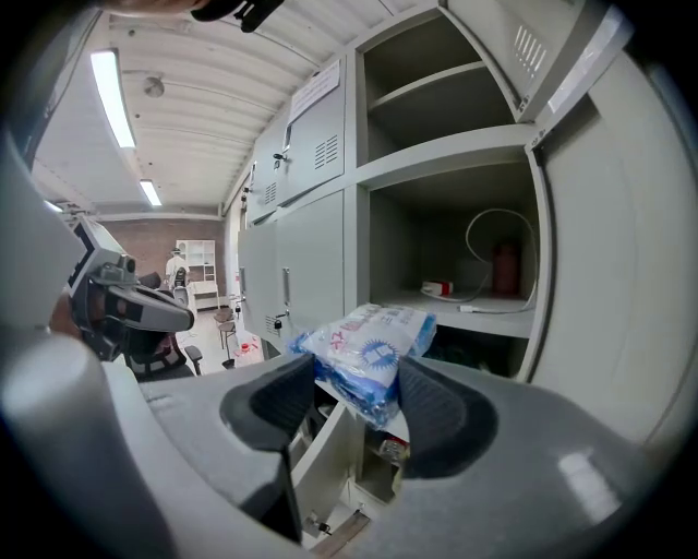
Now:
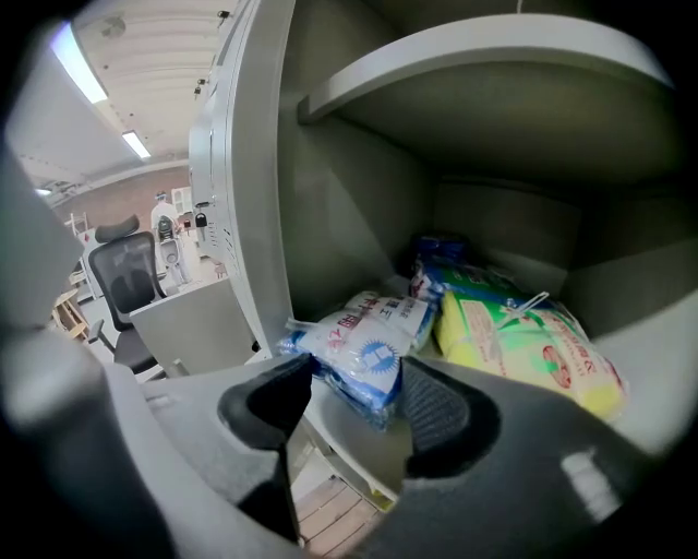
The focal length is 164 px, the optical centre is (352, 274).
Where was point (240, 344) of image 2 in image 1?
hidden
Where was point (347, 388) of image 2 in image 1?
on the gripper
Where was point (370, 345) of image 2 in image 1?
moved
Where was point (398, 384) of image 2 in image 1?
on the gripper
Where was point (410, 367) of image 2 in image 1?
on the gripper
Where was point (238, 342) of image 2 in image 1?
hidden
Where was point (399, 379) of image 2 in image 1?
on the gripper
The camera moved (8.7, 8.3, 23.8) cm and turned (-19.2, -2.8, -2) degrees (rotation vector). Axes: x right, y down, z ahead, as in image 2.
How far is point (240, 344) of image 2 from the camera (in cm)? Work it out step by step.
Match in image 1: hidden, so can't triangulate
Depth ≈ 39.7 cm
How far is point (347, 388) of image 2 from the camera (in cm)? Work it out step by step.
Match in image 1: it moves with the camera, so can't triangulate
Depth ≈ 9.1 cm
